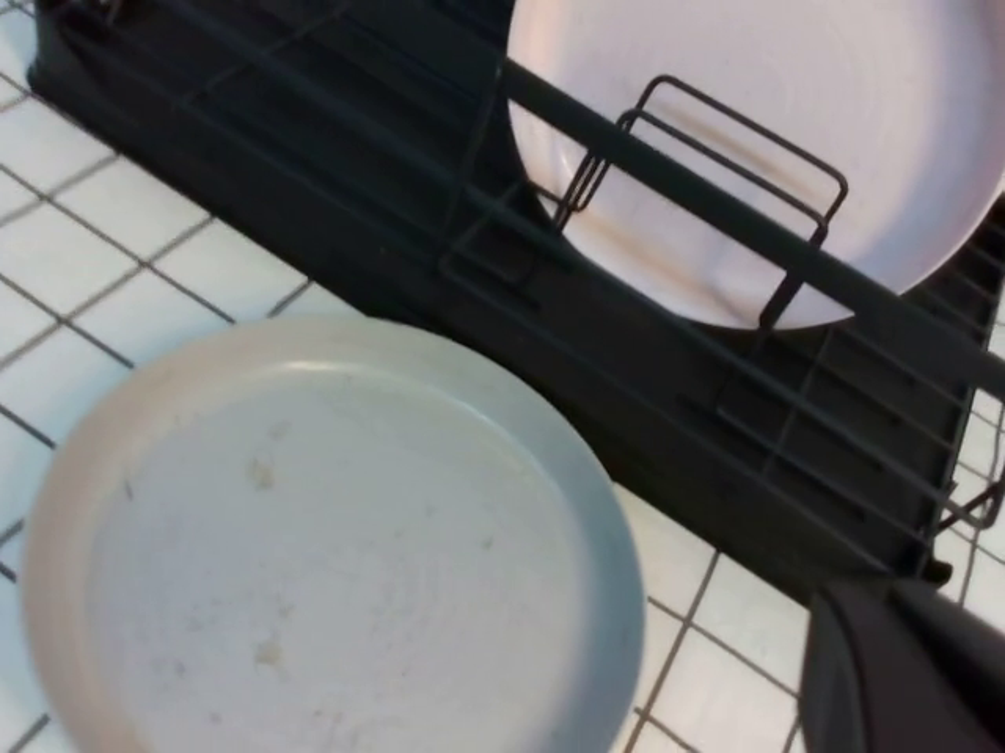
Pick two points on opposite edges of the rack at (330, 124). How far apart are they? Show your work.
Real size ~ 41.9 cm
Opposite edges: (40, 48), (963, 429)
Size in pixels = sqrt((963 - 40)**2 + (429 - 48)**2) = 999 px
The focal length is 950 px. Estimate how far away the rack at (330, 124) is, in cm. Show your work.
Distance from the camera = focal length * real size / size in pixels = 950 * 41.9 / 999 = 39.8 cm
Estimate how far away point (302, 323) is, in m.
0.347
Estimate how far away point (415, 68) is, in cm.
46.4
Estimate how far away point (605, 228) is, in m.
0.395
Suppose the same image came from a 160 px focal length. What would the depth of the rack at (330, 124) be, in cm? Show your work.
Distance from the camera = focal length * real size / size in pixels = 160 * 41.9 / 999 = 6.7 cm
